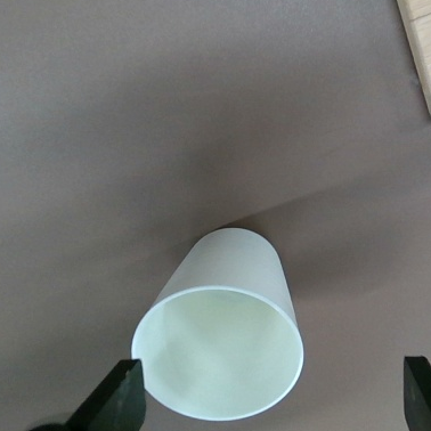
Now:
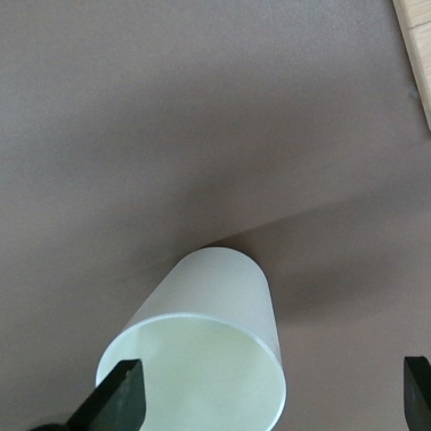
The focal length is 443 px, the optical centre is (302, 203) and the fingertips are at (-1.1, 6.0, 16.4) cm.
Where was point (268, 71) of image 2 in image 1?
[278, 61]
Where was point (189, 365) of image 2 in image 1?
[211, 336]
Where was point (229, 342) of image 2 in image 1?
[246, 316]
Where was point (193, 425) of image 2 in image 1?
[219, 389]
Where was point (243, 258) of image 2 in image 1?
[257, 237]
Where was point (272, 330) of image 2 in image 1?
[287, 301]
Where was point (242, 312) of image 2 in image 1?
[262, 285]
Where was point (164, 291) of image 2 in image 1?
[185, 270]
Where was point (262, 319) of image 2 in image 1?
[278, 292]
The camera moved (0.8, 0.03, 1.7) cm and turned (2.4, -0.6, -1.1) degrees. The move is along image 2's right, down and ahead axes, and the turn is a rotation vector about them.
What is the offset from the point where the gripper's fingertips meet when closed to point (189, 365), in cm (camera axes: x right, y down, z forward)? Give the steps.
In image 1: (211, 336)
Lens distortion: small
Without the rotation = (211, 336) rotated by (-2.4, 0.6, 1.1) degrees = (212, 354)
Parallax in x = 212 - 189 = 23 px
Pixels from centre = 212 - 302 = -90 px
Depth = (focal length × move right - pixels from centre × move ahead) / parallax = (443 × 0.8 - (-90) × 1.7) / 23 = (354.4 - (-153)) / 23 = 507.4 / 23 = 22.1 cm
Right of the camera = (x - centre x) × depth / focal length = (189 - 302) × 22.1 / 443 = -5.6 cm
Down from the camera = (y - centre y) × depth / focal length = (365 - 203) × 22.1 / 443 = 8.1 cm
Offset = (right, down, depth) - fingertips = (-5.6, 8.1, 22.1) - (-1.1, 6.0, 16.4) = (-4.5, 2.1, 5.7) cm
Between the fingers? no
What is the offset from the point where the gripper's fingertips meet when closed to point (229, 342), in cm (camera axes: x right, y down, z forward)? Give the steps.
In image 1: (246, 316)
Lens distortion: small
Without the rotation = (246, 316) rotated by (-2.4, 0.6, 1.1) degrees = (248, 335)
Parallax in x = 248 - 229 = 19 px
Pixels from centre = 248 - 302 = -54 px
Depth = (focal length × move right - pixels from centre × move ahead) / parallax = (443 × 0.8 - (-54) × 1.7) / 19 = (354.4 - (-91.8)) / 19 = 446.2 / 19 = 23.5 cm
Right of the camera = (x - centre x) × depth / focal length = (229 - 302) × 23.5 / 443 = -3.9 cm
Down from the camera = (y - centre y) × depth / focal length = (342 - 203) × 23.5 / 443 = 7.4 cm
Offset = (right, down, depth) - fingertips = (-3.9, 7.4, 23.5) - (-1.1, 6.0, 16.4) = (-2.8, 1.4, 7.1) cm
Between the fingers? no
